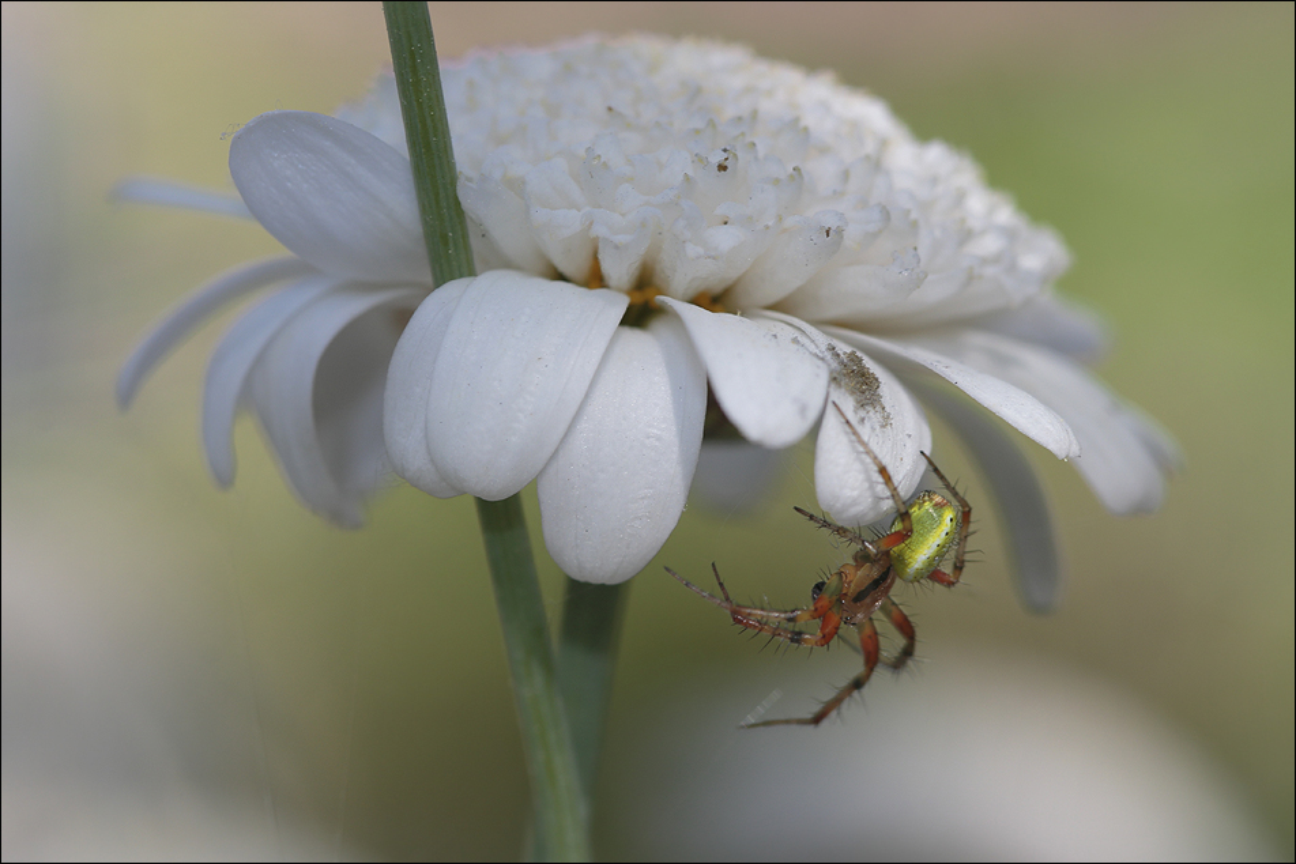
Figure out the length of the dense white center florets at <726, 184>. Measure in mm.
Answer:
18 mm.
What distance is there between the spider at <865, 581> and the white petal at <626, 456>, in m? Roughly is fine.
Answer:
0.01 m.
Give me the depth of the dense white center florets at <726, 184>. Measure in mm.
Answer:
34 mm.
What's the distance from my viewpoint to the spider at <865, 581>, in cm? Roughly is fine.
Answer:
4 cm.
